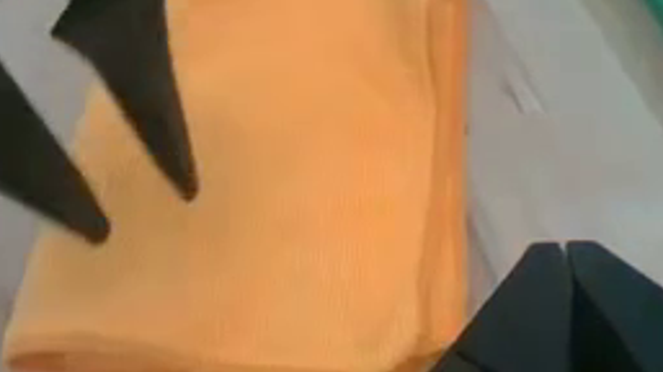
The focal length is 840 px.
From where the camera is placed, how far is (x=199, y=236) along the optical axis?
12.69 inches

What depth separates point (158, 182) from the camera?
336mm

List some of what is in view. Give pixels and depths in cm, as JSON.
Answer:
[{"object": "towel", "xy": [300, 179], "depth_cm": 33.1}]

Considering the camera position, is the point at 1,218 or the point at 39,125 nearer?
the point at 39,125

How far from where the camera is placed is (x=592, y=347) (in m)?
0.082

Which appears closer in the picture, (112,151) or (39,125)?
(39,125)

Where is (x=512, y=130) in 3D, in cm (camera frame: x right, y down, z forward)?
(7.8, -2.4, 35.3)

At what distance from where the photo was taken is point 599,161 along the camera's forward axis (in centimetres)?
34.3

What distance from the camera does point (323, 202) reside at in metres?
0.324

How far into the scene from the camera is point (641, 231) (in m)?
0.324

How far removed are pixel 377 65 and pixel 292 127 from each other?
0.045m

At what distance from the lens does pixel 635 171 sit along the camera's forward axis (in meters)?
0.338

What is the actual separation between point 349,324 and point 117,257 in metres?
0.088

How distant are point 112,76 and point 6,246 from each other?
11.7 centimetres

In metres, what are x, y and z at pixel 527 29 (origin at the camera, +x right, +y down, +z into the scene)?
(0.092, -0.073, 0.381)

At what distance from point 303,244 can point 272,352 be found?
0.041 meters

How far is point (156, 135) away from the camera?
0.267 meters

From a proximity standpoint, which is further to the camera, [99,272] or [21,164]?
[99,272]
